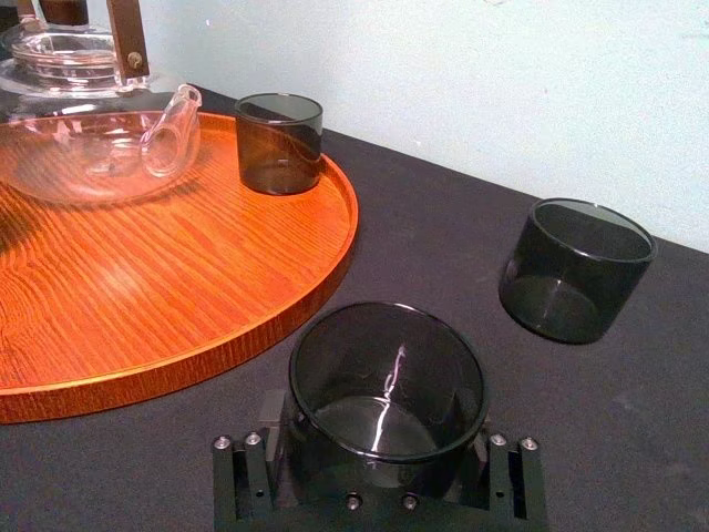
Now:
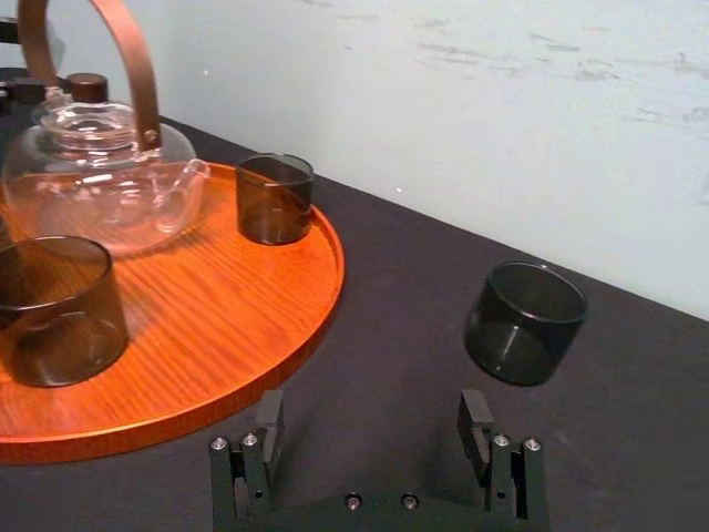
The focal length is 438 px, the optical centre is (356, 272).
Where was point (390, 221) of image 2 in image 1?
[410, 174]
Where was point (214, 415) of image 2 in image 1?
[203, 370]
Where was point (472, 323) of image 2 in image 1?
[508, 272]
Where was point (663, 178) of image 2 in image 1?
out of view
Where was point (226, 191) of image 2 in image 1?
[228, 143]
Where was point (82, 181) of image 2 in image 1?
[60, 112]
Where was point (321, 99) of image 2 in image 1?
[333, 43]
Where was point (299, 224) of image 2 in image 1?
[308, 174]
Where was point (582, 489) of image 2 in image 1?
[654, 463]
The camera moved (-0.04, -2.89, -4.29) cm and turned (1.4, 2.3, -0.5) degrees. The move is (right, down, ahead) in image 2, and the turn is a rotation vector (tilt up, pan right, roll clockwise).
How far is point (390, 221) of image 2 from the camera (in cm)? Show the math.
Same point in image 1: (410, 174)
Lens distortion: small
With the camera's turn undone = (410, 174) rotated by (-1.4, -2.3, 0.5) degrees = (393, 186)
Shift in y = 186 − 221 = -35 px
Pixels from centre = 186 − 272 = -86 px
Depth = (focal length × move down − pixels from centre × move ahead) ÷ shift = (438 × (-2.89) − (-86) × (-4.29)) ÷ (-35) = (-1265.82 − 368.94) ÷ (-35) = -1634.76 ÷ (-35) = 46.7 cm
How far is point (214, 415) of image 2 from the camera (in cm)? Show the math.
Same point in image 1: (203, 370)
Lens distortion: small
With the camera's turn undone = (203, 370) rotated by (-1.4, -2.3, 0.5) degrees = (181, 381)
Shift in y = 381 − 415 = -34 px
Pixels from centre = 381 − 272 = 109 px
Depth = (focal length × move down − pixels from centre × move ahead) ÷ shift = (438 × (-2.89) − 109 × (-4.29)) ÷ (-34) = (-1265.82 − (-467.61)) ÷ (-34) = -798.21 ÷ (-34) = 23.5 cm
